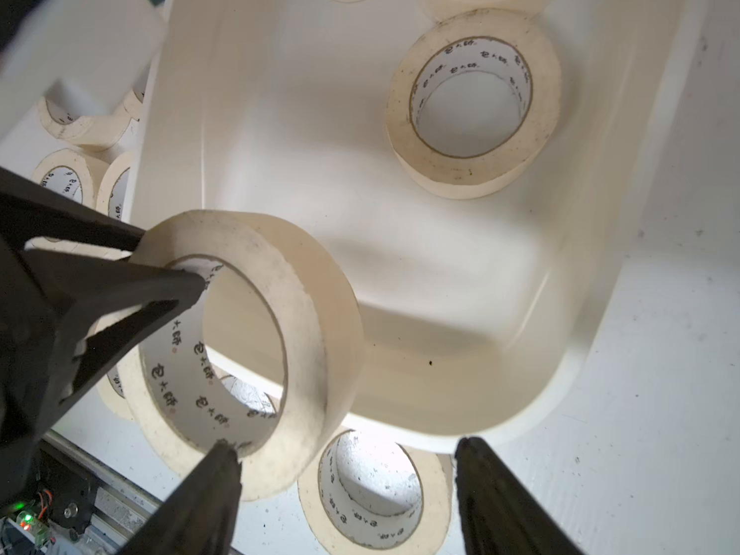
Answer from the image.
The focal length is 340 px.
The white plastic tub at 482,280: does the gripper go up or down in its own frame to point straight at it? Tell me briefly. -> Move the gripper down.
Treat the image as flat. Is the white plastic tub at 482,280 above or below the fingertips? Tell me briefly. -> In the image, the white plastic tub at 482,280 is above the fingertips.
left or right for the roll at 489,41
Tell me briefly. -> Going by the photo, right.
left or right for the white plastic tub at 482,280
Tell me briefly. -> Going by the photo, right.
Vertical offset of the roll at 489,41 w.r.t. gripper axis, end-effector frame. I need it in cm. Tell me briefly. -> Estimate: 11.9cm up.
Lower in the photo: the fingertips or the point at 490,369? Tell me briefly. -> The fingertips are lower in the photo.
